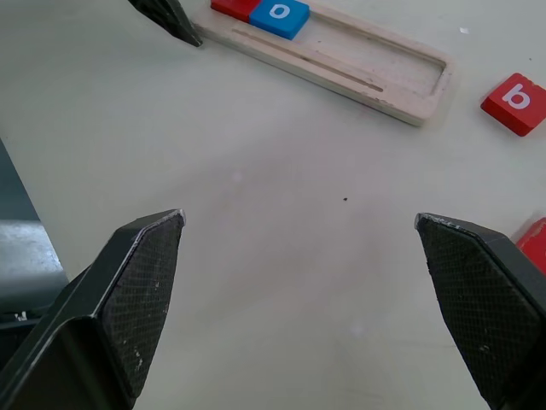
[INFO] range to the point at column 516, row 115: 19 centimeters
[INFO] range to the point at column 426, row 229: 10 centimeters
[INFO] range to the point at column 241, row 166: 19 centimeters
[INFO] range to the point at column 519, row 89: 19 centimeters
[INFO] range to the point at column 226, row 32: 23 centimeters
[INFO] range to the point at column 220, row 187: 18 centimeters
